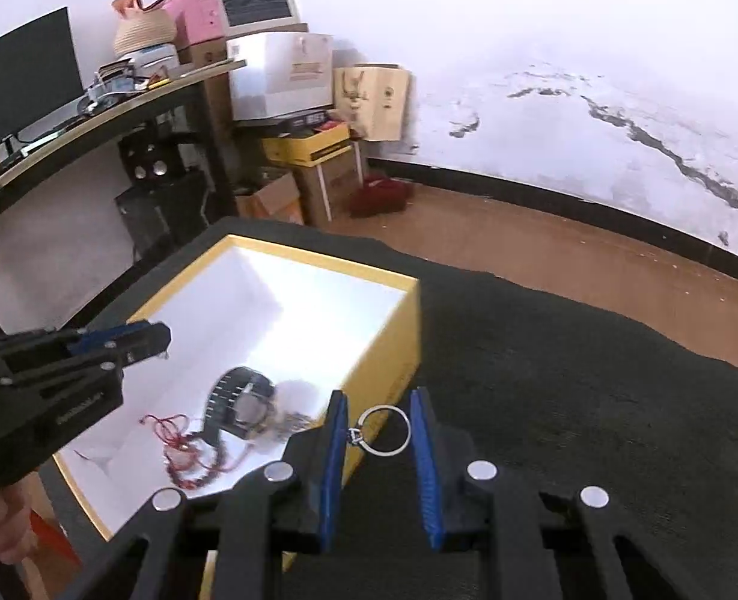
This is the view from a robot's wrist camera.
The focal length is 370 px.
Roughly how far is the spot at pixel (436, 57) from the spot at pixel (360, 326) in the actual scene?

139 centimetres

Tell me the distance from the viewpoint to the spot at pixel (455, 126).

144 centimetres

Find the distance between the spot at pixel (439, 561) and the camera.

23 centimetres

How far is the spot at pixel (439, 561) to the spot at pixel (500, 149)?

152 centimetres

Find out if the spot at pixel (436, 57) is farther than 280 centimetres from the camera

no

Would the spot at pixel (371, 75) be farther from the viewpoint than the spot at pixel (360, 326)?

yes

